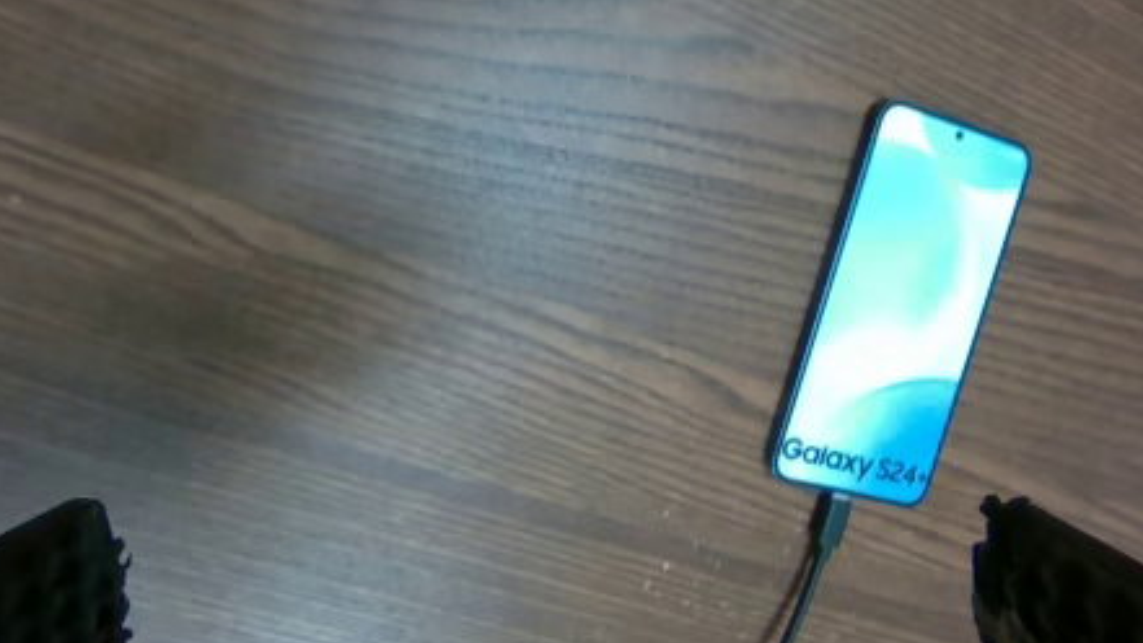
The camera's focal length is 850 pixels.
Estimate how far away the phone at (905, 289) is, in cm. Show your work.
Actual span: about 15.5 cm
Edges: (844, 490), (957, 123)
Apparent span = sqrt((957 - 844)^2 + (490 - 123)^2) = 384 px
Distance = focal length * actual span / apparent span = 850 * 15.5 / 384 = 34.3 cm
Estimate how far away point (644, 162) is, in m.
0.32
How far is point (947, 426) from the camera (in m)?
0.35
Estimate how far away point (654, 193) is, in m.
0.32
